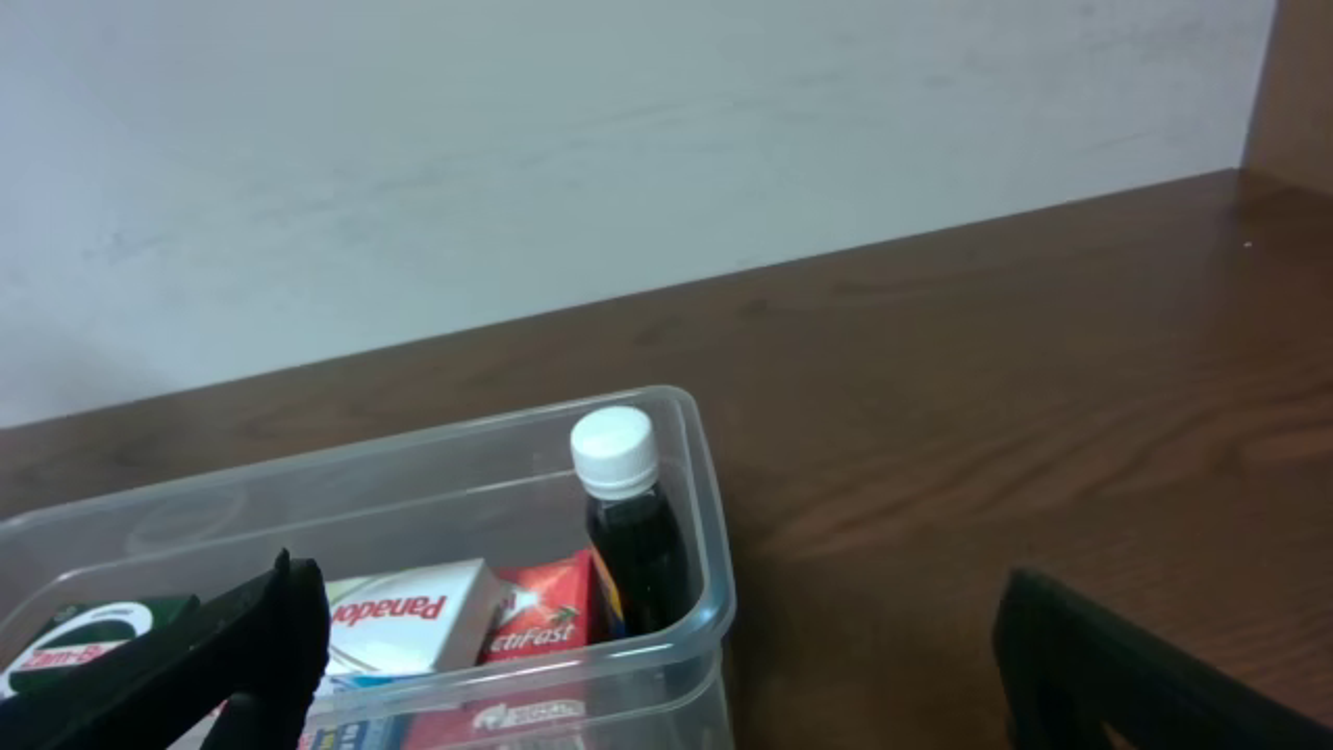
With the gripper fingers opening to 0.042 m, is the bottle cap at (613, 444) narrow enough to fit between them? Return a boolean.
True
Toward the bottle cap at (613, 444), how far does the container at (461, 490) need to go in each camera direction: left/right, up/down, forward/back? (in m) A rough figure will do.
0.07 m right, 0.03 m up, 0.07 m back.
